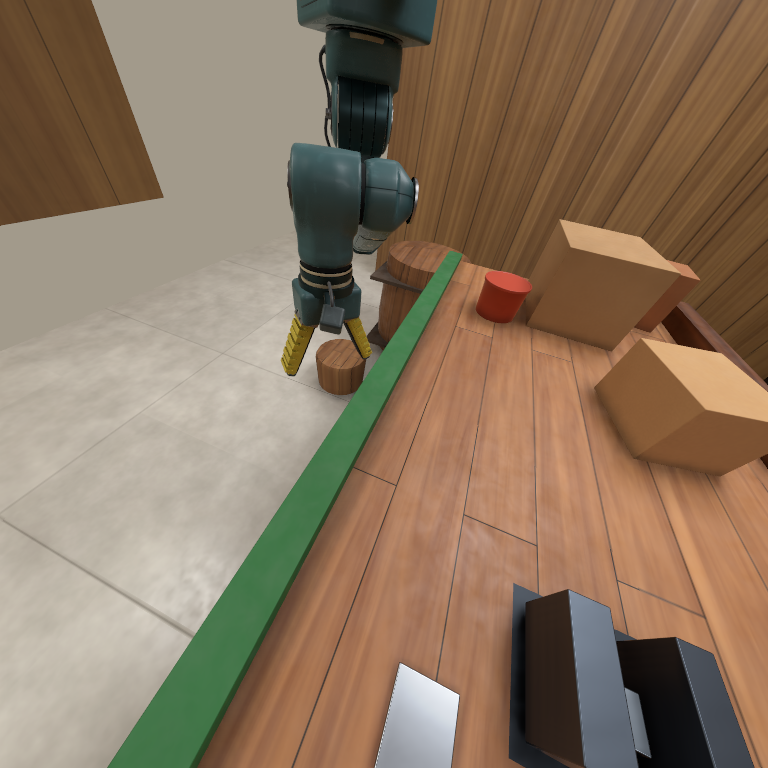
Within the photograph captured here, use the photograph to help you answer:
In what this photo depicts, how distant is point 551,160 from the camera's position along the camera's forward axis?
2.067m

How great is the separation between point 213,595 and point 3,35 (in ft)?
16.891

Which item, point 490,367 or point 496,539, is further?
point 490,367

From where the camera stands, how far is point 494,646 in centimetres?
37.7

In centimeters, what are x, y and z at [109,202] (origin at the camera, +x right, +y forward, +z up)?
(-360.3, 362.0, 238.2)

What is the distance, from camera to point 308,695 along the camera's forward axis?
326mm

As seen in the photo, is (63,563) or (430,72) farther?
(430,72)

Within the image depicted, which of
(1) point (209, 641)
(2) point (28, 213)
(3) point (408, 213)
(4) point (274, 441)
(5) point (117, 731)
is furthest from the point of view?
(2) point (28, 213)

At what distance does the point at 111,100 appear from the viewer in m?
3.323

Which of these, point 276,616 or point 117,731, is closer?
point 276,616

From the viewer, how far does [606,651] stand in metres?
0.303

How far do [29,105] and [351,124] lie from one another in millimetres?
4827

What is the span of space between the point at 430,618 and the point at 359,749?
0.145m

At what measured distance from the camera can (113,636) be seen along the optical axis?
919 mm

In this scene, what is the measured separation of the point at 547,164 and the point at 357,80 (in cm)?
234.1

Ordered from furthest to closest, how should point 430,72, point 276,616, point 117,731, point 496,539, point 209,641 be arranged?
point 430,72
point 117,731
point 496,539
point 276,616
point 209,641

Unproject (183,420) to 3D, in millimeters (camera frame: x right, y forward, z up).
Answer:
(-1110, 1527, -202)

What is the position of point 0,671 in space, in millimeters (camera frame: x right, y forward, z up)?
(-1166, 839, -874)

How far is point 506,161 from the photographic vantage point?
2159 millimetres

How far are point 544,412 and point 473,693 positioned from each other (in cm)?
57.1

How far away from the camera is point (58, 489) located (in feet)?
3.964

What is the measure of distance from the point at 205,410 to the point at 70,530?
690 millimetres

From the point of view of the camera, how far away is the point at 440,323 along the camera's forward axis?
961 mm
